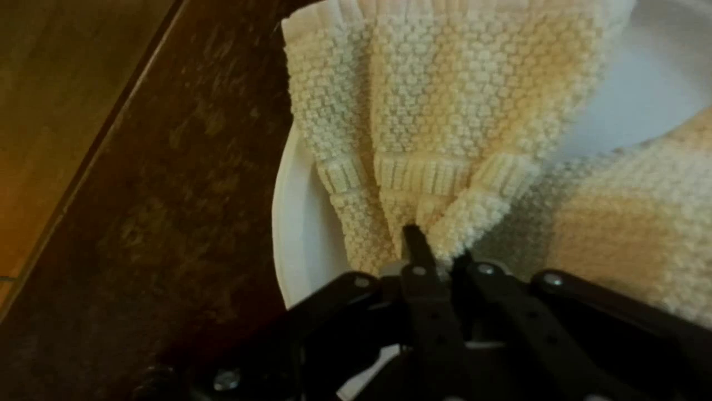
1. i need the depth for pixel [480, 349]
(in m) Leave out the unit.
0.095
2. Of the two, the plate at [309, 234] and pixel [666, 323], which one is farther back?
plate at [309, 234]
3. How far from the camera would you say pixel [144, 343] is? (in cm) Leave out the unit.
24.2
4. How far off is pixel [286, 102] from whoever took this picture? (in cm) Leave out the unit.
19.8
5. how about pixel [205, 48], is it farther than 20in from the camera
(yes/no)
No
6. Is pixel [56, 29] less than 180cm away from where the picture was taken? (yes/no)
Yes
